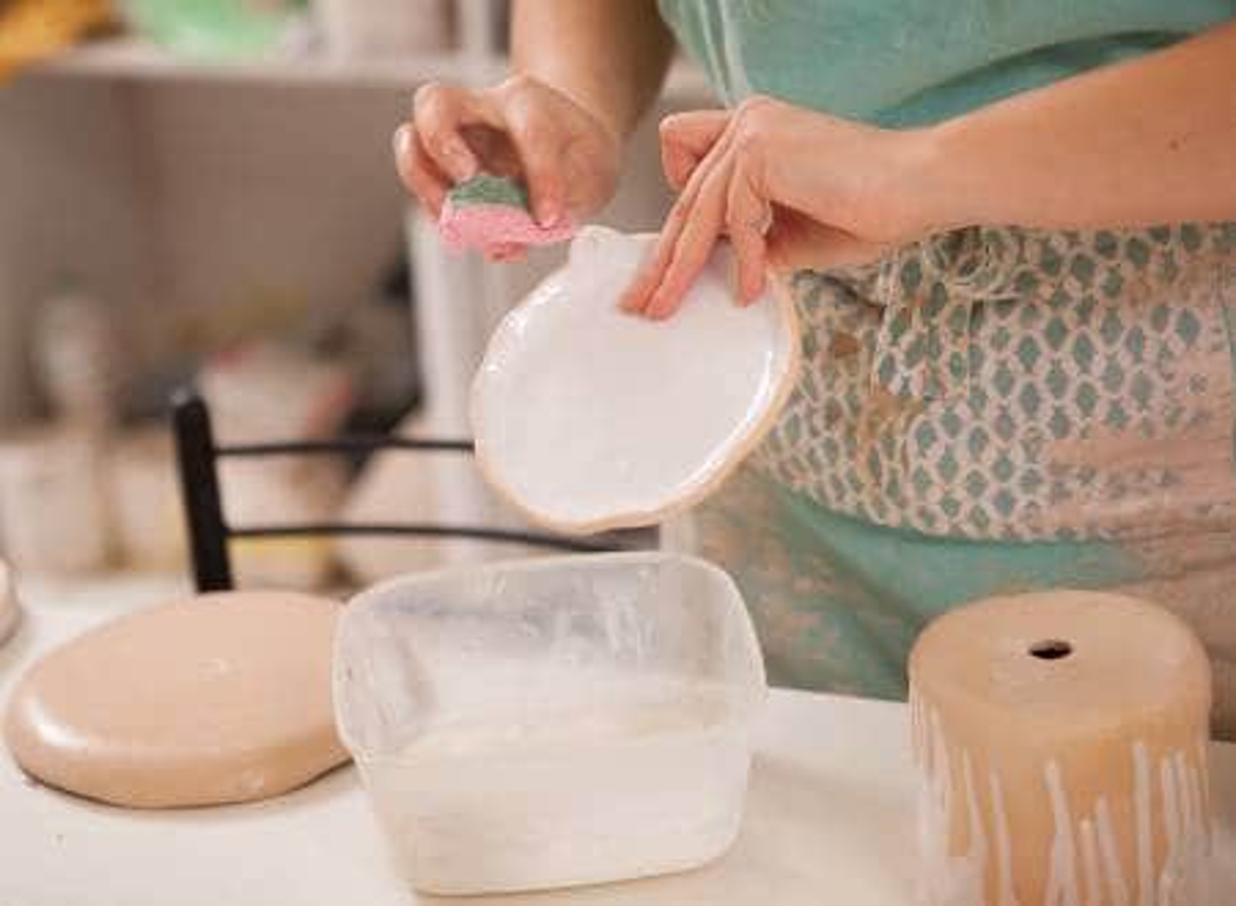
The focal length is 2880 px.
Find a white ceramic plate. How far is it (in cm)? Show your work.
Position in the image: (627, 391)
Edges: (479, 454), (795, 322)
Size in pixels = sqrt((795 - 479)^2 + (454 - 322)^2) = 342 px
Actual size ≈ 15.3 cm
Distance from the camera = focal length * actual size / size in pixels = 2880 * 15.3 / 342 = 128.8 cm
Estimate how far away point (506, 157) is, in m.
1.41
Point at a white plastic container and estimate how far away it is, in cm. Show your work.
Position in the image: (550, 717)
Edges: (341, 728), (764, 695)
Size in pixels = sqrt((764 - 341)^2 + (728 - 695)^2) = 424 px
Actual size ≈ 19.8 cm
Distance from the camera = focal length * actual size / size in pixels = 2880 * 19.8 / 424 = 134.5 cm
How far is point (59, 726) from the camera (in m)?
1.36
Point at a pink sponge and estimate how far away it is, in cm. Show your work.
Position in the image: (495, 218)
Edges: (443, 210), (575, 229)
Size in pixels = sqrt((575 - 443)^2 + (229 - 210)^2) = 133 px
Actual size ≈ 6.2 cm
Distance from the camera = focal length * actual size / size in pixels = 2880 * 6.2 / 133 = 134.3 cm
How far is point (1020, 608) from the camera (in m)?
1.23
